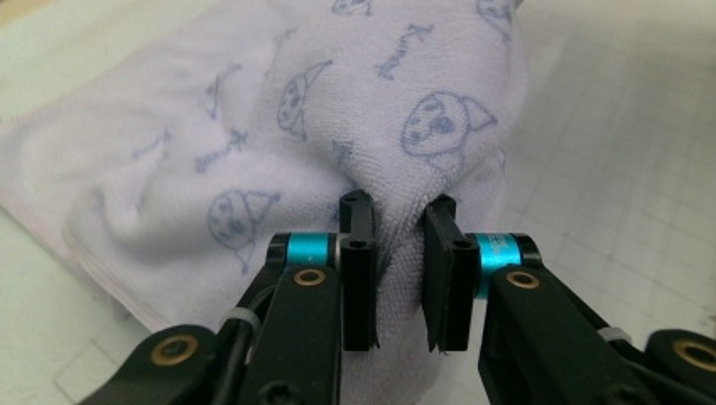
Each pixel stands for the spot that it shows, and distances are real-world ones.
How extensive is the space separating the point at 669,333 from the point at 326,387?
0.182 ft

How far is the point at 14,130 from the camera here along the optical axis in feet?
0.762

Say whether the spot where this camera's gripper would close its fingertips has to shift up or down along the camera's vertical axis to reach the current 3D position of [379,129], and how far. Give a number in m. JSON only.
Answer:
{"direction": "up", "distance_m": 0.030}

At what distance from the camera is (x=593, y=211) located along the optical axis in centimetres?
20.5

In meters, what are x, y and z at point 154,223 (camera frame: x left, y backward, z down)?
(0.086, -0.155, 0.009)

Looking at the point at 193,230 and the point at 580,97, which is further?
the point at 580,97

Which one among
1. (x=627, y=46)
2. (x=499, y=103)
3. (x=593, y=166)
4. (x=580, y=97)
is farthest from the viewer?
(x=627, y=46)

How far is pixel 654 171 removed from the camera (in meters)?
0.220

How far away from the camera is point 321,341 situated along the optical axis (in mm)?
55

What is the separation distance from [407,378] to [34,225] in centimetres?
21.5

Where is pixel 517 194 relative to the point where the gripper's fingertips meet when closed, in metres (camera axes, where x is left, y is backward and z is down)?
(-0.082, -0.097, -0.012)

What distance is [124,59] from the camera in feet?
0.877

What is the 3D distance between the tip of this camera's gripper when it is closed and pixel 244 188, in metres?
0.057

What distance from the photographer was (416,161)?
0.104 meters

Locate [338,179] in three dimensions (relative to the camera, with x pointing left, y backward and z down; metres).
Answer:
(0.006, -0.118, -0.007)

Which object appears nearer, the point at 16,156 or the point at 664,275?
the point at 664,275

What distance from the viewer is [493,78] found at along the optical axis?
0.411 ft

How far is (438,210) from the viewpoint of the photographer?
0.096 meters

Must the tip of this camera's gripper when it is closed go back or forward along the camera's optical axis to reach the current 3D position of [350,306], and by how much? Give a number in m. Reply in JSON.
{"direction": "back", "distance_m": 0.032}

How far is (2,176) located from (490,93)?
0.886 feet

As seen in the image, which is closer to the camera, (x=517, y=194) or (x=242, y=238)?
(x=242, y=238)

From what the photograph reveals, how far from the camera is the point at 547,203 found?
207 mm

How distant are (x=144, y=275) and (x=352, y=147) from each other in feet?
0.389

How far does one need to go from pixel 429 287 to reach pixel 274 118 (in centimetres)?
9.7

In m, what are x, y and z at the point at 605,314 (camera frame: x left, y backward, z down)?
(-0.119, -0.175, 0.054)

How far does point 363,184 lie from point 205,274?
80mm

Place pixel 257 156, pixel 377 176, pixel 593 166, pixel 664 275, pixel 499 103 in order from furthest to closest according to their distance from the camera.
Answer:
pixel 593 166 > pixel 664 275 > pixel 257 156 > pixel 499 103 > pixel 377 176
